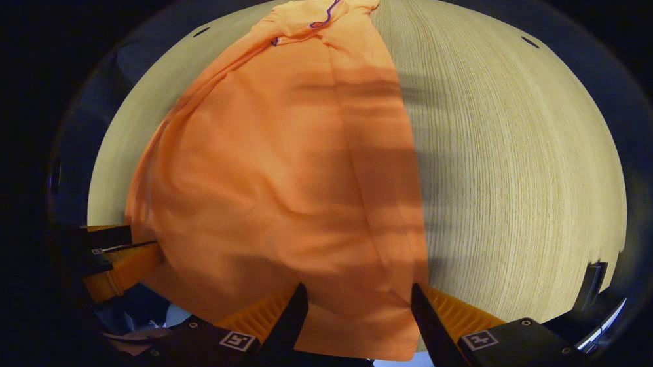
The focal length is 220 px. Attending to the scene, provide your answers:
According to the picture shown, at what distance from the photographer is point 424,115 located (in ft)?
0.467

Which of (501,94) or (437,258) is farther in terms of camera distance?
(501,94)

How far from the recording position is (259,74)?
0.170m

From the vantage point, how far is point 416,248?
11.8cm

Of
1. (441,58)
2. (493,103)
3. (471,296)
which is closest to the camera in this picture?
(471,296)

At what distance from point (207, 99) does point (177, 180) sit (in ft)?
0.306

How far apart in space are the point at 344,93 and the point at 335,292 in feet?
0.536

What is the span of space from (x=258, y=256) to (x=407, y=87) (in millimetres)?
189

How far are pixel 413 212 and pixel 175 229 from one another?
0.191m

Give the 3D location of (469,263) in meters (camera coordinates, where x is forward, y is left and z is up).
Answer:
(0.109, -0.097, -0.061)

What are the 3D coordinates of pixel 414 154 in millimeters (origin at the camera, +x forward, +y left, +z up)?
(134, -60, 24)

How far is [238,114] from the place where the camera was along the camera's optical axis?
15.9cm

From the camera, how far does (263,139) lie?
0.150m

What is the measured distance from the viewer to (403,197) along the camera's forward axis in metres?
0.126

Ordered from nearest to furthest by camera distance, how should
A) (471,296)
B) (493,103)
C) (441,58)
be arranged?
1. (471,296)
2. (493,103)
3. (441,58)

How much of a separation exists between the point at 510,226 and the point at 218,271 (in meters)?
0.227

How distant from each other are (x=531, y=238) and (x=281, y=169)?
0.205m

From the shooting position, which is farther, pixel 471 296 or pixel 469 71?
pixel 469 71

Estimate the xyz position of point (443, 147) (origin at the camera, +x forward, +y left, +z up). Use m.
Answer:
(0.133, -0.082, 0.032)

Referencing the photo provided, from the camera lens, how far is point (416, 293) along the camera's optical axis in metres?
0.109

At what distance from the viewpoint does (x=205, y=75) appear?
6.70 inches

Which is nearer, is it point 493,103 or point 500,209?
point 500,209

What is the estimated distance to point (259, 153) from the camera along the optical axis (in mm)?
147
